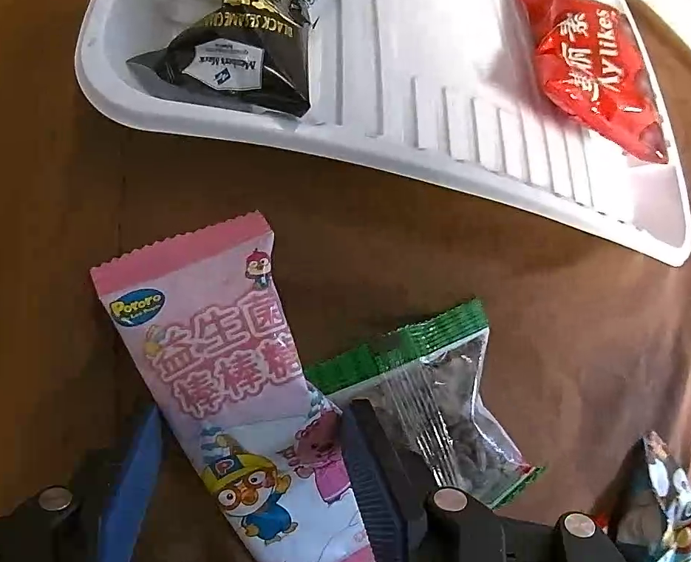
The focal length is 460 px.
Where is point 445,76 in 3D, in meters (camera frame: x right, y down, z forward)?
(0.043, -0.082, 0.170)

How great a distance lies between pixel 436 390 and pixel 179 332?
0.078 m

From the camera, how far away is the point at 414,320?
0.147m

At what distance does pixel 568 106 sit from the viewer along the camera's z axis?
16.2cm

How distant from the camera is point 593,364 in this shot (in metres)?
0.183

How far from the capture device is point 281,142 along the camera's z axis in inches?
4.30

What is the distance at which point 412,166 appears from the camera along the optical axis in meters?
0.121

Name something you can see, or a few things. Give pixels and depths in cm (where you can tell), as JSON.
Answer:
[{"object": "white ribbed tray", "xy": [412, 45], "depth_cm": 16.7}, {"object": "pink cartoon candy packet", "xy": [219, 355], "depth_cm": 11.0}, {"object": "green-edged clear packet", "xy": [440, 407]}, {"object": "red packet", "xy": [596, 66], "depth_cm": 16.2}]

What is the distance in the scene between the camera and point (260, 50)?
108 mm

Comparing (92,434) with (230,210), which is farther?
(230,210)

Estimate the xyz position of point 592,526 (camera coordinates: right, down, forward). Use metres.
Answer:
(0.051, 0.046, 0.070)

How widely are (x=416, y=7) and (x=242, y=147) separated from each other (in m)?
0.111

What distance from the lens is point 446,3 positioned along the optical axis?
0.597ft

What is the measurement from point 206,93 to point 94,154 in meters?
0.037

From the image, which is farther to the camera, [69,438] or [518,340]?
[518,340]

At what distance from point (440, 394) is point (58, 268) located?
0.385 ft

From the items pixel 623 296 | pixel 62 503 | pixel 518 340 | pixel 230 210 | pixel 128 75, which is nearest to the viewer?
pixel 62 503

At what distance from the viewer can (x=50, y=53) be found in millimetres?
110
